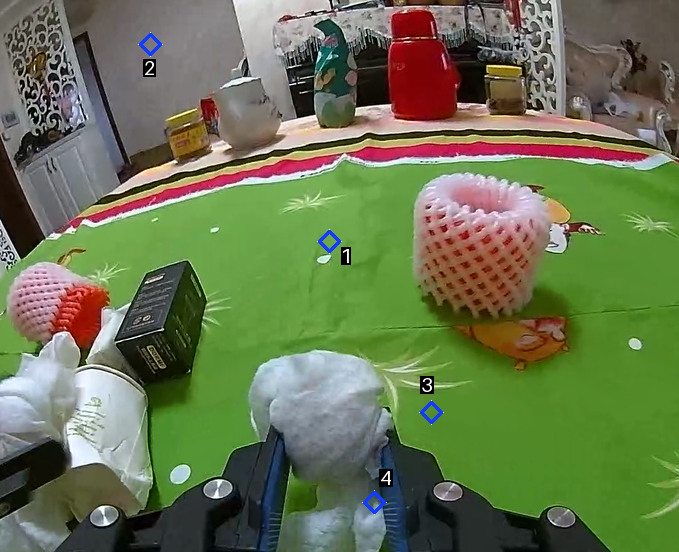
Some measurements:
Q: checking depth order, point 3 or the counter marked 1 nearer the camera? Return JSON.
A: {"estimate": "point 3"}
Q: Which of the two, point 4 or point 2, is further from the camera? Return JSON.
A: {"estimate": "point 2"}
